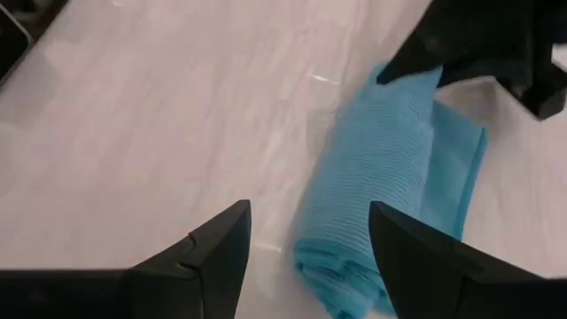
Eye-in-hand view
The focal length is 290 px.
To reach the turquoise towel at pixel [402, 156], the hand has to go right.
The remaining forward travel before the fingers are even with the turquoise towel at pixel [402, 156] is 0.049 meters.
